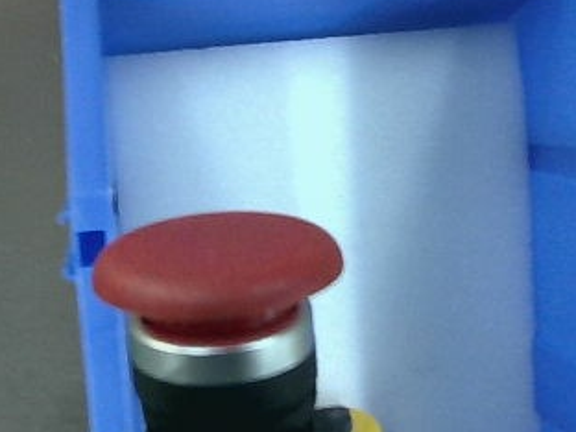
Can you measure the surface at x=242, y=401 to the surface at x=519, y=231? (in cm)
~26.2 cm.

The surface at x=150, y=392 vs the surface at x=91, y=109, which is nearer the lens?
The surface at x=150, y=392.

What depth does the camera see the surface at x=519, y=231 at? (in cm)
~37.3 cm.

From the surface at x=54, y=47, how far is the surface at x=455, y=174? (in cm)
~17.5 cm.

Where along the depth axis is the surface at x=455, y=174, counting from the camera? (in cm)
~36.6 cm.

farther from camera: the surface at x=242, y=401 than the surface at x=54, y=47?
No.

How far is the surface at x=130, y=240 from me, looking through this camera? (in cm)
~14.5 cm.

